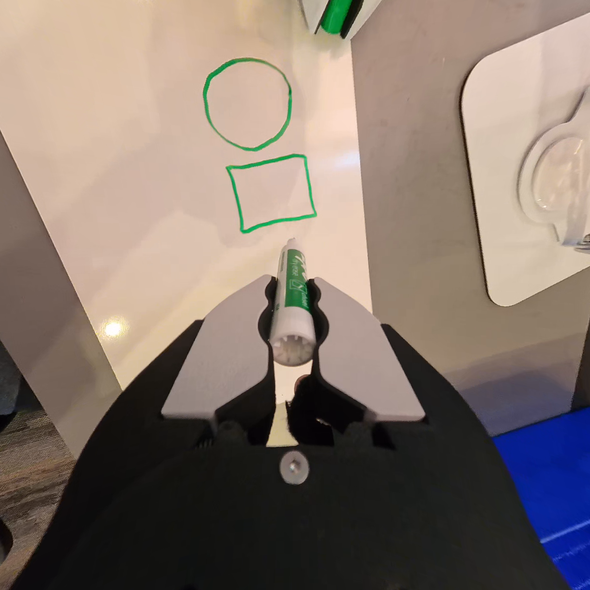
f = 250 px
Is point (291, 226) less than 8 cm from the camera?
no

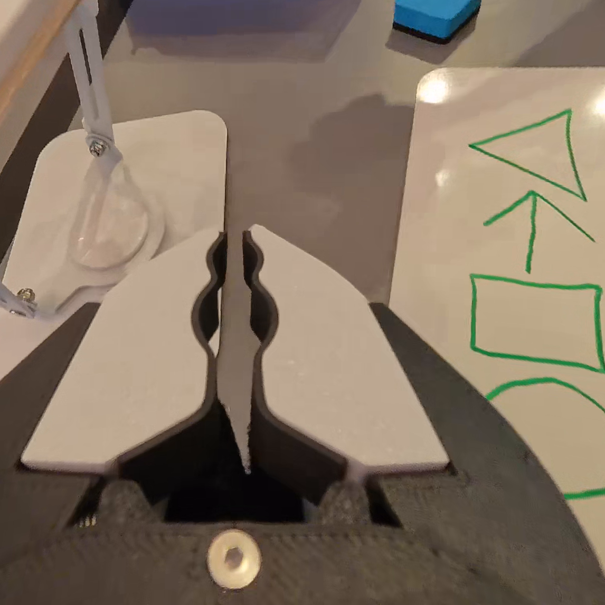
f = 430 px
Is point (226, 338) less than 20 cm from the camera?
no

